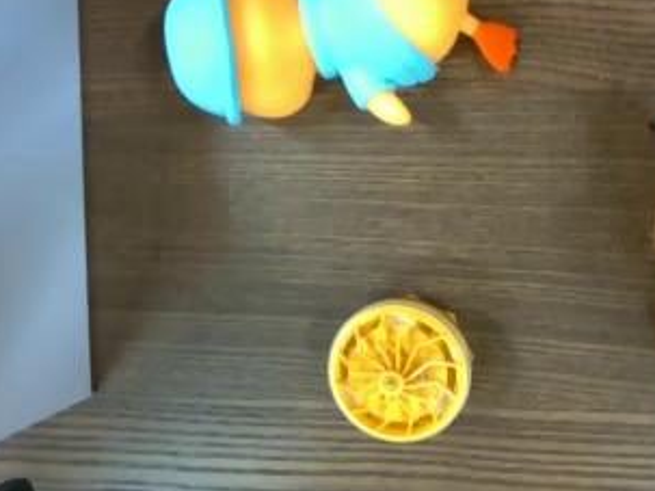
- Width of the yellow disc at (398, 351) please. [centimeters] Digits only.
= 5.1
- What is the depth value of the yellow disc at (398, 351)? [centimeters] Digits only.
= 24.9
